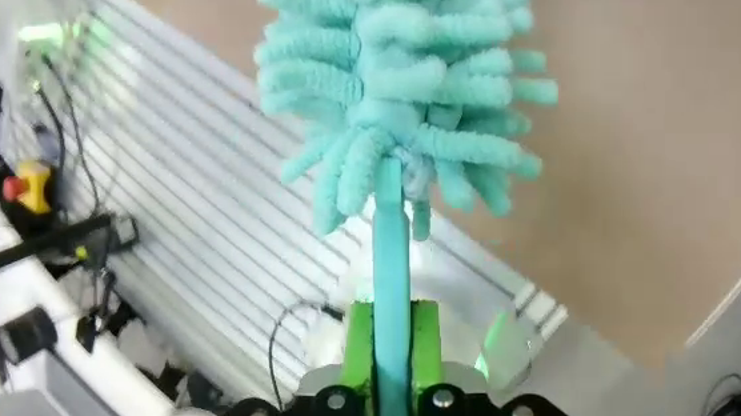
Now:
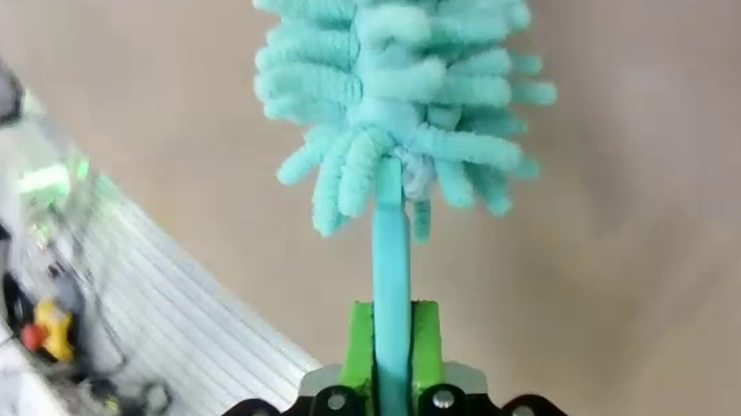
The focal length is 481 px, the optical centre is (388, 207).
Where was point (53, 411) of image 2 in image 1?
[25, 265]
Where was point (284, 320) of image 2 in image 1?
[249, 60]
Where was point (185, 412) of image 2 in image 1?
[151, 246]
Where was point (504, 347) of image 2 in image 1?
hidden
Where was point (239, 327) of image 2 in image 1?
[208, 139]
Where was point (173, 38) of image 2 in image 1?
out of view
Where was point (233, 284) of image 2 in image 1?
[209, 38]
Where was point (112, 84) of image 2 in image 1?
out of view
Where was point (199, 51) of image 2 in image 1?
out of view
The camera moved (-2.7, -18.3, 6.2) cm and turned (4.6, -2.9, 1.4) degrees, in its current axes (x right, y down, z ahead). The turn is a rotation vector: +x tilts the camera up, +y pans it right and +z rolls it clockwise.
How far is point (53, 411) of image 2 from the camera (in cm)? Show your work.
Match in image 1: (25, 265)
Lens distortion: too large to triangulate
Depth: about 64.5 cm
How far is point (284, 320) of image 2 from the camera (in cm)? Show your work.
Match in image 1: (249, 60)
Lens distortion: too large to triangulate
Depth: about 35.8 cm
